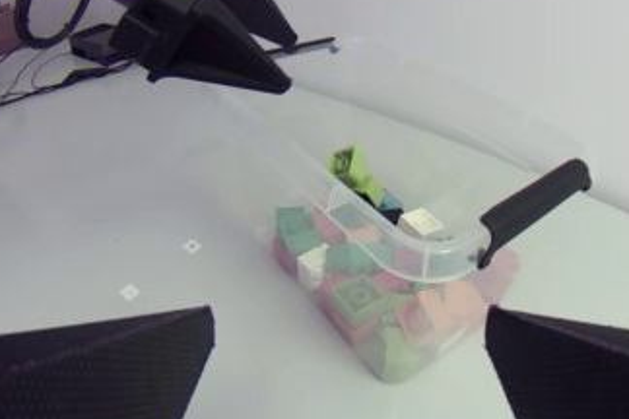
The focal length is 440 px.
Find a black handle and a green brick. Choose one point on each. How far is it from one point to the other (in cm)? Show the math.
Black handle: at (513, 216), depth ≈ 21.0 cm
Green brick: at (362, 303), depth ≈ 30.1 cm
Gap across the image ≈ 9.7 cm
Depth gap = 30.1 − 21.0 = 9.1 cm
Total distance = √(gap across the image² + depth gap²) = √(9.7² + 9.1²) = 13.3 cm
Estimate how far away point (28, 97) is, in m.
0.764
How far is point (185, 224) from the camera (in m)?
0.467
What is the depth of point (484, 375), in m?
0.334
